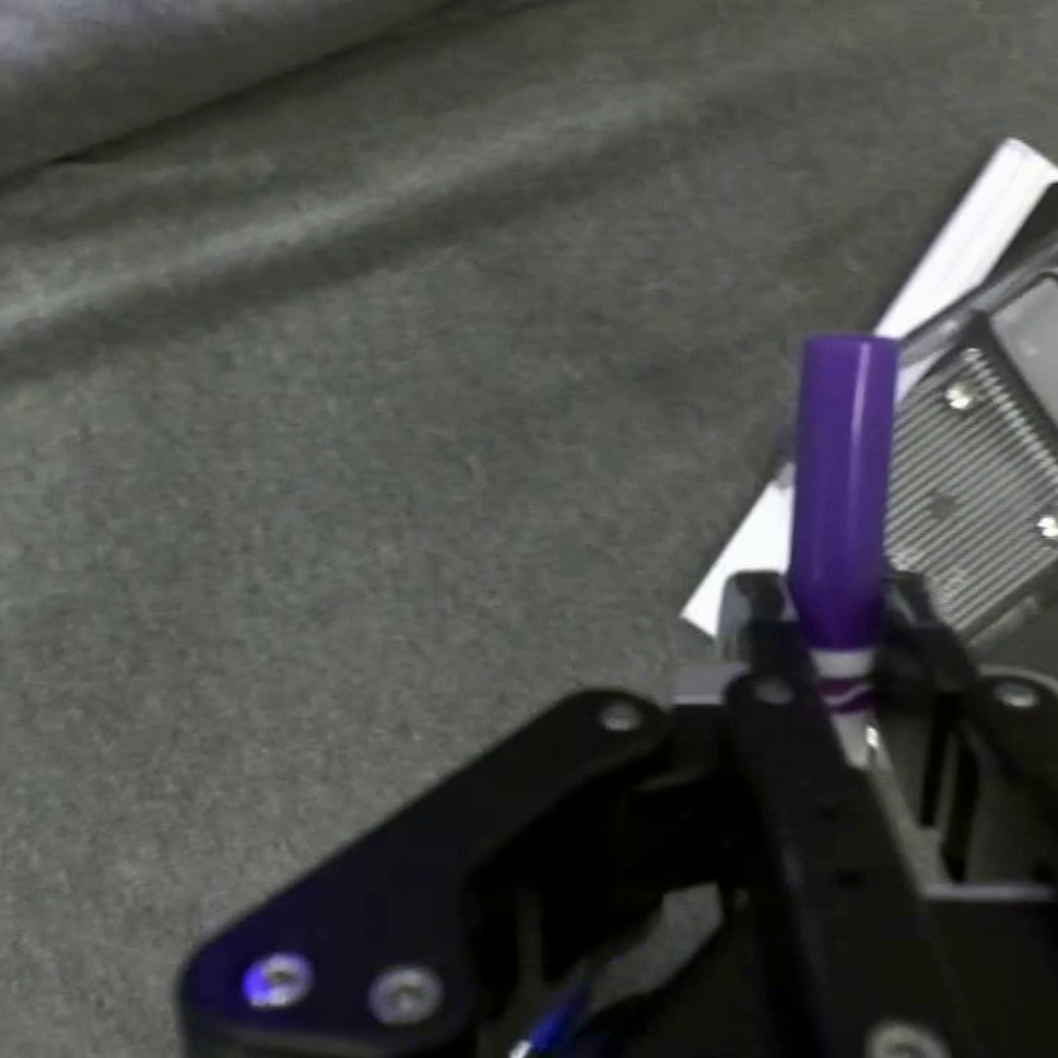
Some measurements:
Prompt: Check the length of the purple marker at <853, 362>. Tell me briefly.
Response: Somewhere around 0.050 meters.

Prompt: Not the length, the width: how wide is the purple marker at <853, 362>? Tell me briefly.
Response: Somewhere near 0.013 meters.

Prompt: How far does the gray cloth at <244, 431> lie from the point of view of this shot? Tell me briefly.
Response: Maybe 0.348 meters.

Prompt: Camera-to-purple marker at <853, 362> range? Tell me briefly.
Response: That's 0.153 meters.

